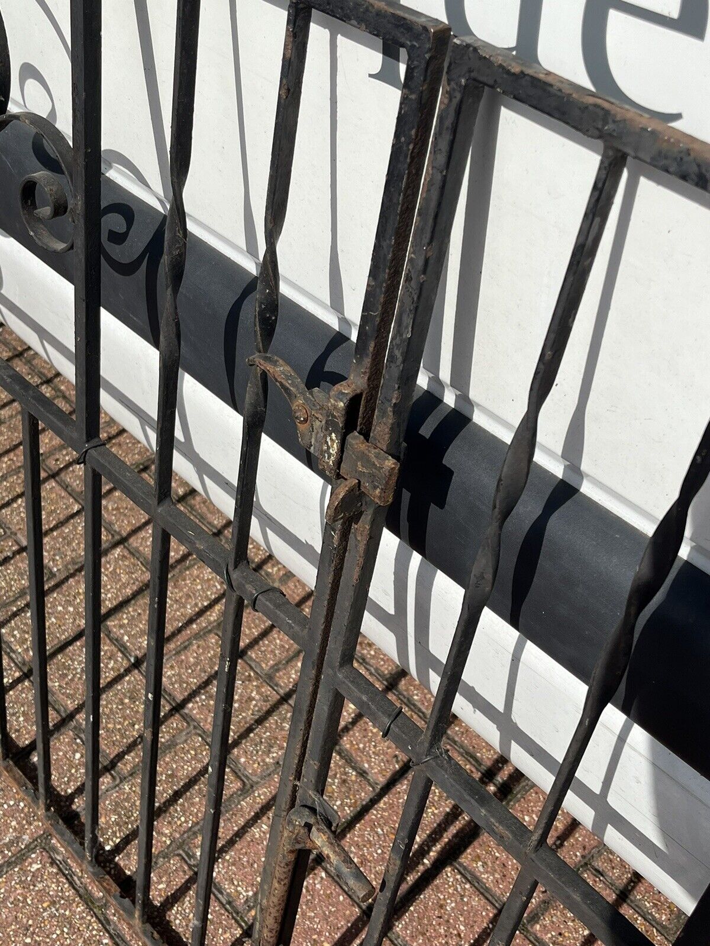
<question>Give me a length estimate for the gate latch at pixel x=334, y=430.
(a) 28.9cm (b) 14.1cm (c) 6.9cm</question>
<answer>b</answer>
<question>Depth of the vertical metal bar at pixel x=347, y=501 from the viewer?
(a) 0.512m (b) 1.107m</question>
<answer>b</answer>
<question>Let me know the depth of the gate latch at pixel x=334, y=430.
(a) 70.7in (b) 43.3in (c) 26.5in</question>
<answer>b</answer>
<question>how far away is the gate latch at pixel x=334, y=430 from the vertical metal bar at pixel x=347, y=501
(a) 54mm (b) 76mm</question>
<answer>a</answer>
